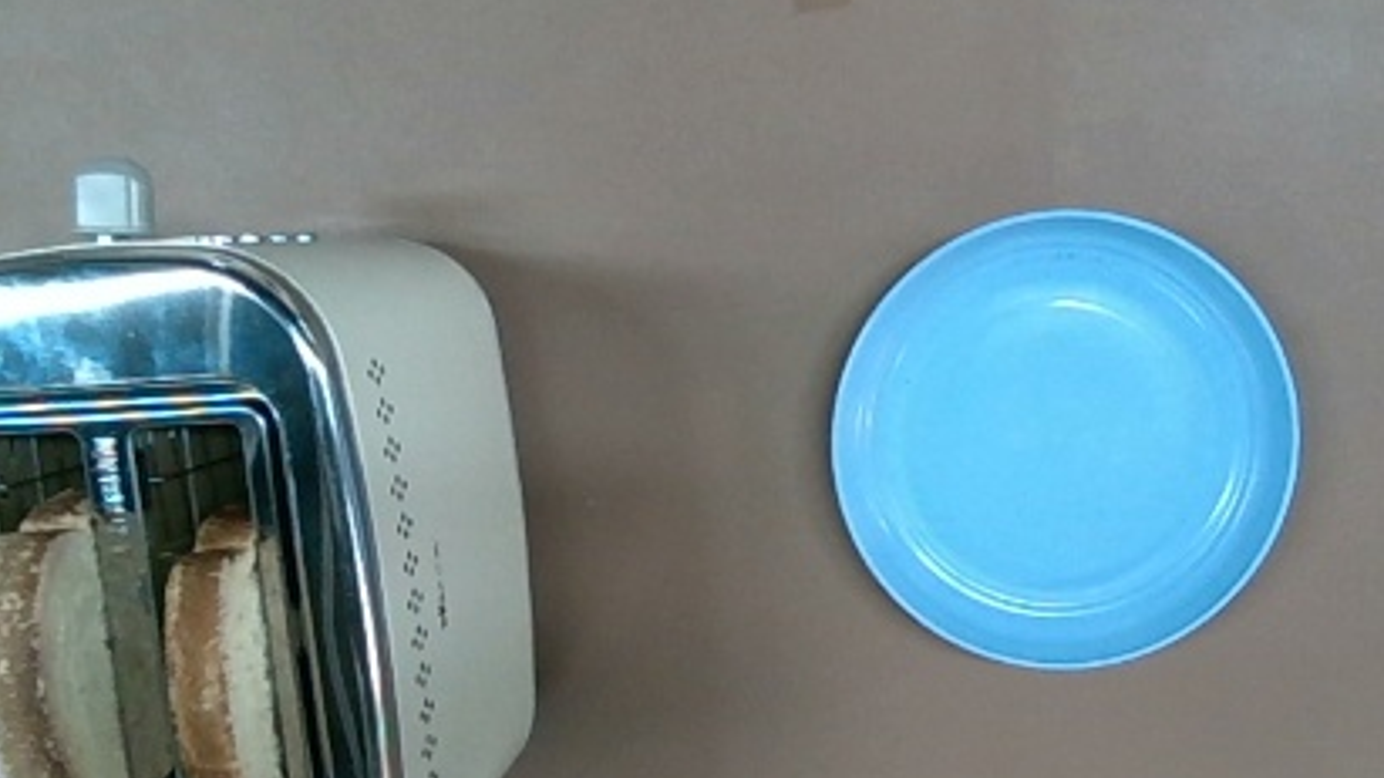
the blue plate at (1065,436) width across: 19.9 cm
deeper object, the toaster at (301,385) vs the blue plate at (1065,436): the blue plate
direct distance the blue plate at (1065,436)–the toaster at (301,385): 31.3 cm
